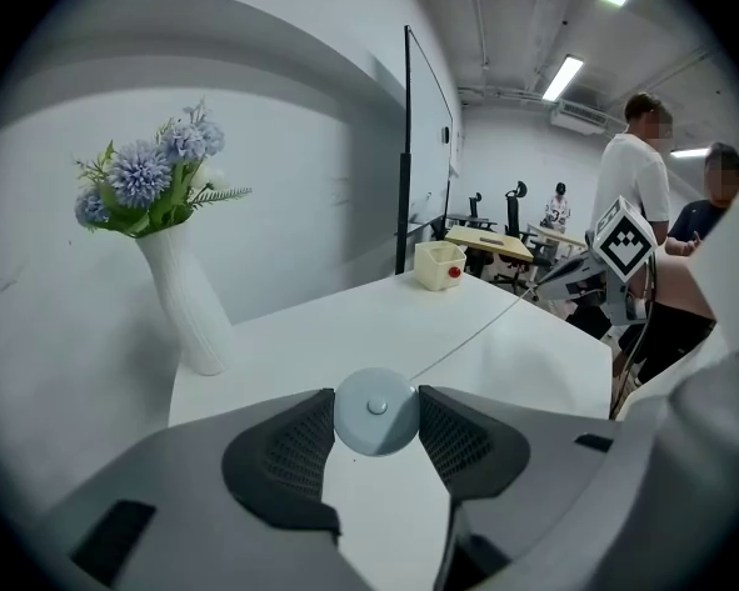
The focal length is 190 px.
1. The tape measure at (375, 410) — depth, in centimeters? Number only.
8.8
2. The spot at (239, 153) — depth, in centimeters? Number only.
37.3
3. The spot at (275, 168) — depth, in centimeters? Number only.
48.7
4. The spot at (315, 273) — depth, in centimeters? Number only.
79.9
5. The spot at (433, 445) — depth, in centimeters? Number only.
7.7
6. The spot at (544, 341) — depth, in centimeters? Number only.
30.7
